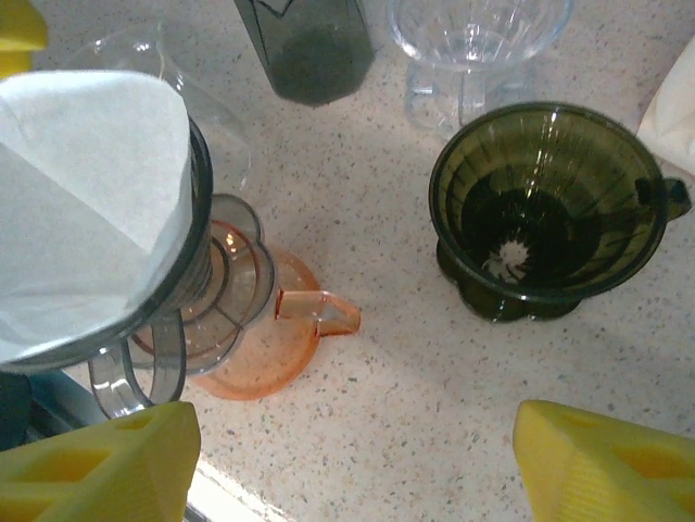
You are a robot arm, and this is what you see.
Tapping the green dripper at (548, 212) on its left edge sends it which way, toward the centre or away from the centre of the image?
away from the centre
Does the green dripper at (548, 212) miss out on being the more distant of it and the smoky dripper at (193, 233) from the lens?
no
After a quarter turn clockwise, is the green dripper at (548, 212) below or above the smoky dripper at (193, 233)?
below
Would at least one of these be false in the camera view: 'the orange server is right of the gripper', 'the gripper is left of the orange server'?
yes
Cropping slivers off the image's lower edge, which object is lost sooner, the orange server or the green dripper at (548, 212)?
the orange server
